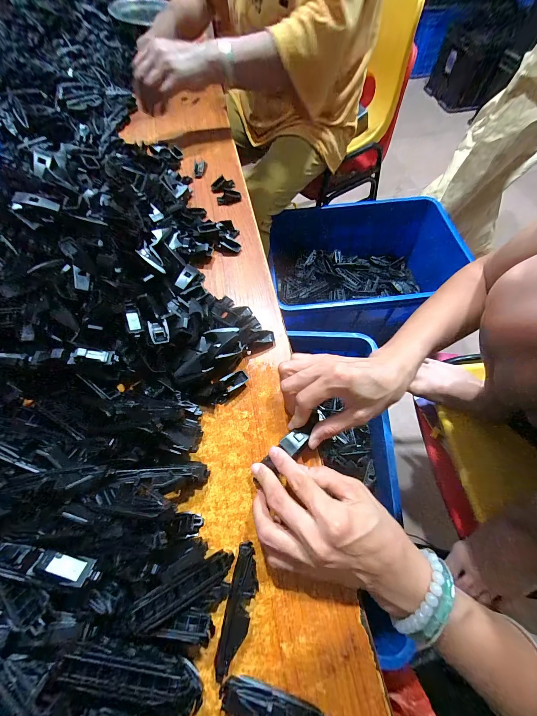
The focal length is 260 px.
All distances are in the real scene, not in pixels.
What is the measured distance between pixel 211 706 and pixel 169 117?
0.843 metres

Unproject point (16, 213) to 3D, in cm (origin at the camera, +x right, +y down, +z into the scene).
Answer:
(-27.8, -15.9, 28.6)

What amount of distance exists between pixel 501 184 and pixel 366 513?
47.47 inches

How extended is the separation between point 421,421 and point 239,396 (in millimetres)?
456

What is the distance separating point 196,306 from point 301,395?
17.1cm

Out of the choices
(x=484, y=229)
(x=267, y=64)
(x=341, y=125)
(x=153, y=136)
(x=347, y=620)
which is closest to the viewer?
(x=347, y=620)

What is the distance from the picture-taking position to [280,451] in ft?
0.783

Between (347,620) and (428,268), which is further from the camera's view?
(428,268)

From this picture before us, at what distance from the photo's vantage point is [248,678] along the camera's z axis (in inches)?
7.46

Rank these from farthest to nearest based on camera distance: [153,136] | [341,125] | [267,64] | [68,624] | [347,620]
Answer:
1. [341,125]
2. [153,136]
3. [267,64]
4. [347,620]
5. [68,624]

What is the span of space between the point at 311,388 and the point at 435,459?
1.461 feet

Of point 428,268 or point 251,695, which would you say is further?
point 428,268

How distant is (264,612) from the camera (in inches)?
8.24

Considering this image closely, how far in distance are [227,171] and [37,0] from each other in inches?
37.07

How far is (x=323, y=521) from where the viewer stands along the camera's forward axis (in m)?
0.188

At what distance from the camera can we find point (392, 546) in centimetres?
19.1

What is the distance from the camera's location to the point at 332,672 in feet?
0.627

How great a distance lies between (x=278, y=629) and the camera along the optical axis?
0.204 metres

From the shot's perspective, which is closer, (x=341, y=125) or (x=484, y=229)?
(x=341, y=125)

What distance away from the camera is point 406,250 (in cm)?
100.0

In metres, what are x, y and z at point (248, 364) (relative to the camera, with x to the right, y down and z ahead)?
(-0.023, 0.007, 0.308)

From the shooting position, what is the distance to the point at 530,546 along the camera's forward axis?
34.7 cm

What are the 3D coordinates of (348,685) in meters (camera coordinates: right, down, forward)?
(0.058, 0.237, 0.188)
